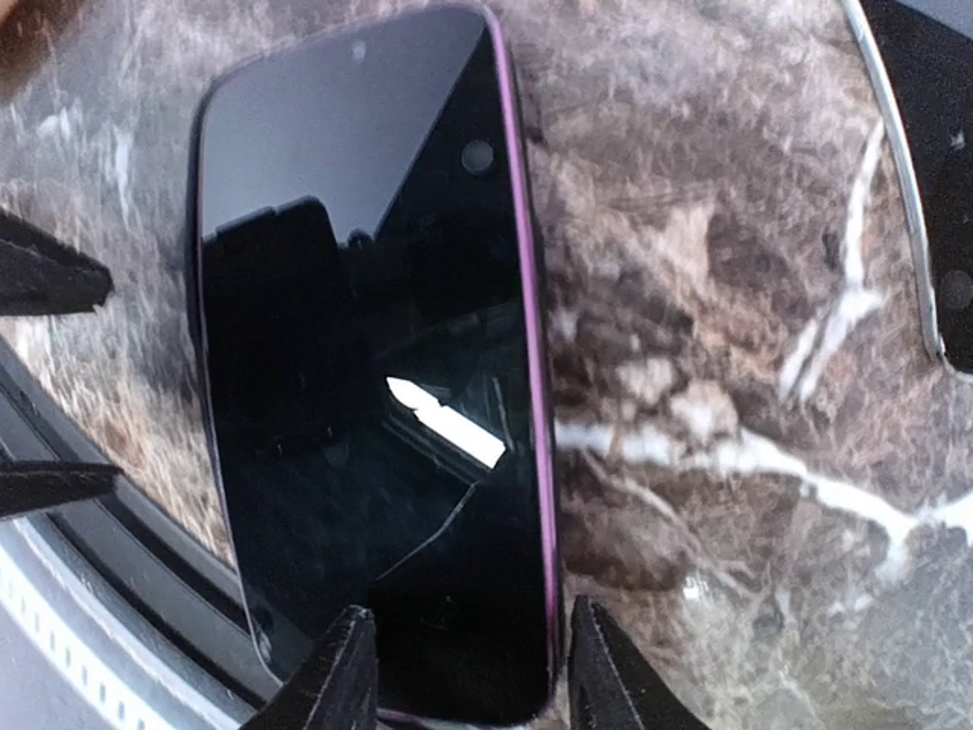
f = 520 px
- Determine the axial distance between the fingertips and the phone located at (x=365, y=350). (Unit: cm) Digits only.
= 2.1
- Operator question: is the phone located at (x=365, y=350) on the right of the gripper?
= No.
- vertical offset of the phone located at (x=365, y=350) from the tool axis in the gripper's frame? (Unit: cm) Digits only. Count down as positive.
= -5.1
